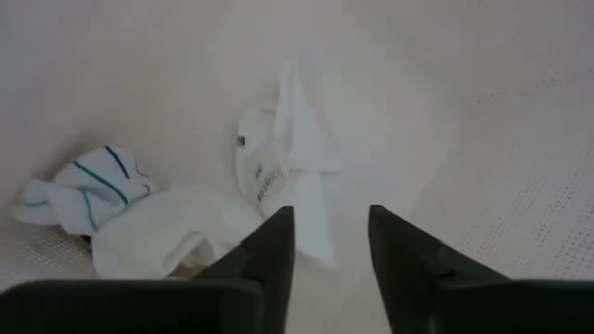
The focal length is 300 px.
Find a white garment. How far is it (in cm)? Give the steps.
Pixel: (288, 176)
Opposite edges: (246, 200), (337, 154)
Size in pixels = √((337 - 246)² + (200 - 154)²) = 102 px
True size ≈ 9.5 cm
Distance from the camera = focal length × true size / size in pixels = 300 × 9.5 / 102 = 27.9 cm
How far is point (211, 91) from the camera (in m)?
0.25
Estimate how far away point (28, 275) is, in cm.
17.9
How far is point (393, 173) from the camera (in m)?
0.30
